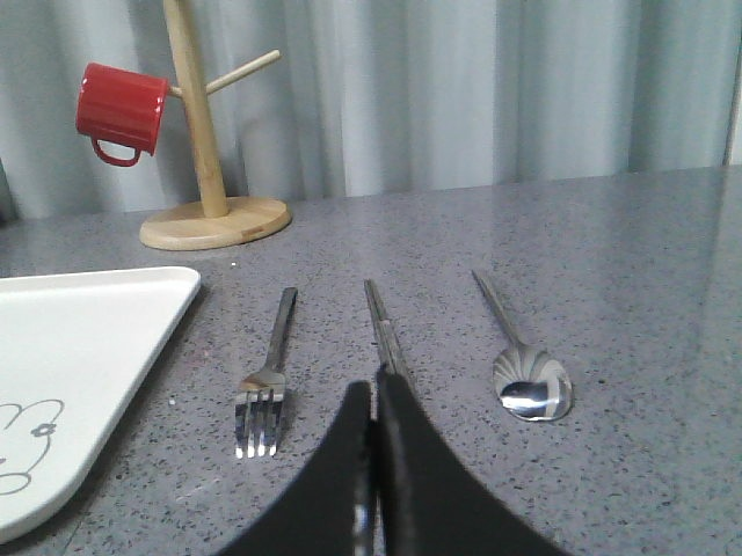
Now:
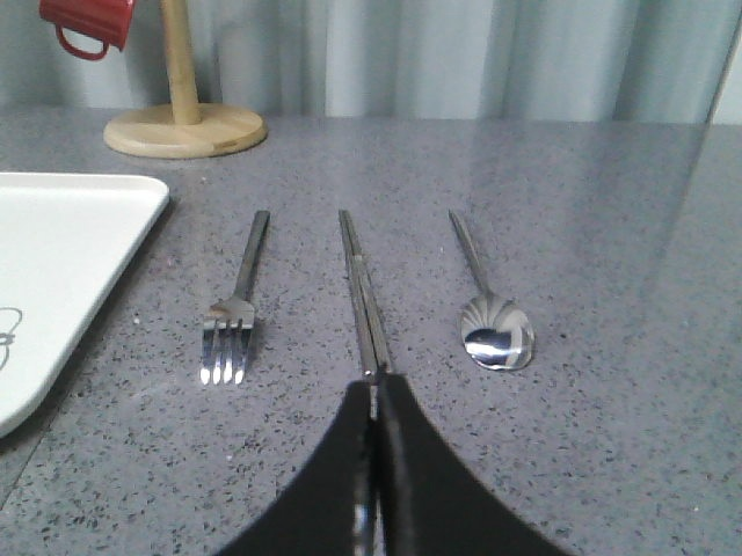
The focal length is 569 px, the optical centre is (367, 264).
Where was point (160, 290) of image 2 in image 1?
[194, 370]
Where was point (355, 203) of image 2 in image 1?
[379, 272]
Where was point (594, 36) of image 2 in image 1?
[597, 96]
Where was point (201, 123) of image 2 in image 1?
[229, 214]
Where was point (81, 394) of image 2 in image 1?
[119, 476]
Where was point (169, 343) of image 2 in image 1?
[204, 421]
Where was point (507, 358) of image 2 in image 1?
[545, 409]
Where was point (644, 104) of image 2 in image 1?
[657, 154]
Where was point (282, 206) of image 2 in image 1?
[308, 282]
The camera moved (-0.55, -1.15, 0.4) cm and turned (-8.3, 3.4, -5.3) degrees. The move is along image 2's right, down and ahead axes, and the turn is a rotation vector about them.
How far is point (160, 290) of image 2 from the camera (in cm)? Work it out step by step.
Match in image 1: (194, 370)
Lens distortion: small
Without the rotation = (194, 370) rotated by (8.3, -3.4, 5.3) degrees = (154, 270)
Shift in y = 270 - 290 = -20 px
Pixels from centre = 270 - 264 = 6 px
Depth = (focal length * move down - pixels from centre * move ahead) / shift = (569 * (-1.15) - 6 * 0.4) / (-20) = (-654.35 - 2.4) / (-20) = -656.75 / (-20) = 32.8 cm
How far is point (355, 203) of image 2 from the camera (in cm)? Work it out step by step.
Match in image 1: (379, 272)
Lens distortion: small
Without the rotation = (379, 272) rotated by (8.3, -3.4, 5.3) degrees = (348, 189)
Shift in y = 189 - 203 = -14 px
Pixels from centre = 189 - 264 = -75 px
Depth = (focal length * move down - pixels from centre * move ahead) / shift = (569 * (-1.15) - (-75) * 0.4) / (-14) = (-654.35 - (-30)) / (-14) = -624.35 / (-14) = 44.6 cm
